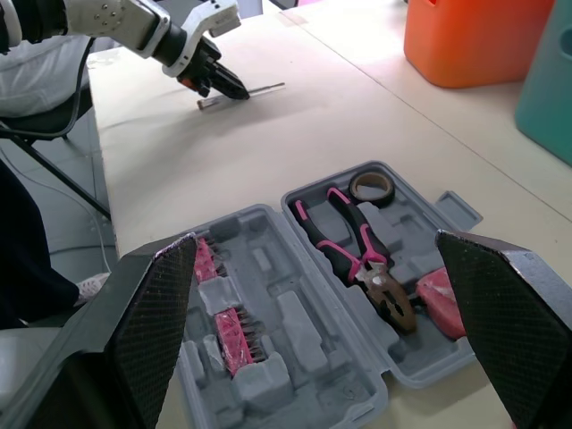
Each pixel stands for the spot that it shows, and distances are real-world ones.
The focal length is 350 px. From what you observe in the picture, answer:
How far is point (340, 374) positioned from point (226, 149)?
0.950 ft

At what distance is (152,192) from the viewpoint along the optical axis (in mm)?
386

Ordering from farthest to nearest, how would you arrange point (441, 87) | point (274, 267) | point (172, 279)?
point (441, 87), point (274, 267), point (172, 279)

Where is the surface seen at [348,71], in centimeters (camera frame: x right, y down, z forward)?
(9.4, -22.7, 54.1)

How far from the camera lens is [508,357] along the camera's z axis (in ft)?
0.23

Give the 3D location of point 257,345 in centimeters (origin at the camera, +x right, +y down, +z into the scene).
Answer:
(-2.2, 9.3, 25.1)

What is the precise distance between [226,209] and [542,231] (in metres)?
0.29

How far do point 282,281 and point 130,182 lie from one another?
229 mm

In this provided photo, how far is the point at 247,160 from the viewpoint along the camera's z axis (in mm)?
408

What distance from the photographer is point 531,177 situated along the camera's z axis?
35.7cm

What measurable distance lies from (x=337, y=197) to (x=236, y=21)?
26.2cm

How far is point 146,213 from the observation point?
36.5cm

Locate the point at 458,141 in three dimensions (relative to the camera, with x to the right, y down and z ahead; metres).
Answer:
(0.200, -0.088, 0.405)

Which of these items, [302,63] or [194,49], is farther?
[302,63]

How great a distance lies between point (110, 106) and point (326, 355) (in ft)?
1.55

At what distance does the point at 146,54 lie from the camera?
16.01 inches

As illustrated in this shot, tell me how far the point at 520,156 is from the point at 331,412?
0.34 metres

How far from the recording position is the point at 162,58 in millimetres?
420

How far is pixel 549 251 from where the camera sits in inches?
11.49

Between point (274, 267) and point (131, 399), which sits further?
point (274, 267)

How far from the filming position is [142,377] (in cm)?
6.4

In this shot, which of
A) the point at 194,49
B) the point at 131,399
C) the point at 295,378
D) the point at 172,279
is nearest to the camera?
the point at 131,399

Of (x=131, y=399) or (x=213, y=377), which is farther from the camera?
(x=213, y=377)
